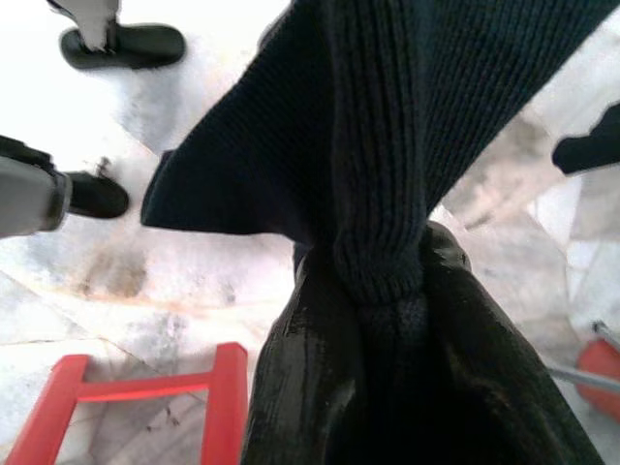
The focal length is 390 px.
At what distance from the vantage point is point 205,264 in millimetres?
750

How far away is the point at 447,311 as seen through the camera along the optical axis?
2.47 inches

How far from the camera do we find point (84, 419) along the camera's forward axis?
2.414 ft

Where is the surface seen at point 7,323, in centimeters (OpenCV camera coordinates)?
(-52.9, 16.7, 67.8)

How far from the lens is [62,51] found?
2.066 feet

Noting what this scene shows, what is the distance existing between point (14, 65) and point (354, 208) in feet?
2.61

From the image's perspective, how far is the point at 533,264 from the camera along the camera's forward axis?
0.95 metres

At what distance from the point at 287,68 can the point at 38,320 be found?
0.80 m

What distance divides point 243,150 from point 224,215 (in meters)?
0.02

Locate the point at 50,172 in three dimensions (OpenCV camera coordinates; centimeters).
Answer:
(-25.7, -5.4, 38.5)

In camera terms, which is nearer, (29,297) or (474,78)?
(474,78)

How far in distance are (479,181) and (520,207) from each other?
133 mm

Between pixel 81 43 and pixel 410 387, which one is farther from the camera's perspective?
pixel 81 43

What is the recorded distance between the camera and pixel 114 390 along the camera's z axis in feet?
2.04

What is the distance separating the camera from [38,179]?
356 mm

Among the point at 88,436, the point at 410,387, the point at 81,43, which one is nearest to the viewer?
the point at 410,387

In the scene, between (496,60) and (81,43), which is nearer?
(496,60)

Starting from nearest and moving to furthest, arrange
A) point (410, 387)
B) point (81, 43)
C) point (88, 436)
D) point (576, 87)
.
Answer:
point (410, 387) → point (81, 43) → point (88, 436) → point (576, 87)

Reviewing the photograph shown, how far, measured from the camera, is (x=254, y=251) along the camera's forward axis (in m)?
0.77

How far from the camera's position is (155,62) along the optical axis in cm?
66.1

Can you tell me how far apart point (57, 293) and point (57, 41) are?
1.403ft

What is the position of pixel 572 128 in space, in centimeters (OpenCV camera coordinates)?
(62.7, -23.7, 93.5)

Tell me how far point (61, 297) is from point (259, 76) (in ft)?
2.53
